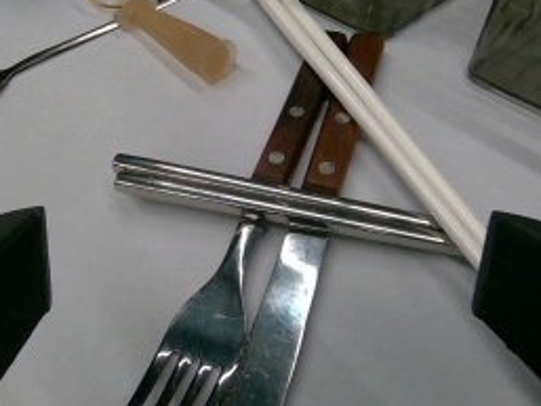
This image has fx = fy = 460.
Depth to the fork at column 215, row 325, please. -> 13.6 cm.
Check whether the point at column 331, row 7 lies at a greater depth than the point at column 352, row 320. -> yes
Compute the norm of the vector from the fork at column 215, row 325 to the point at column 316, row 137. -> Best guess: 8.6 cm.
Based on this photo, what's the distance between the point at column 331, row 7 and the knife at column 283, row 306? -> ~16.5 cm
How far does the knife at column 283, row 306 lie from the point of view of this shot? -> I'd say 13.9 cm.
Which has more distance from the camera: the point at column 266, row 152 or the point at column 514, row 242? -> That would be the point at column 266, row 152.
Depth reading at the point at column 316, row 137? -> The point at column 316, row 137 sits about 18.5 cm away.
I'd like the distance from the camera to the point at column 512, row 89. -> 20.0 cm or so.
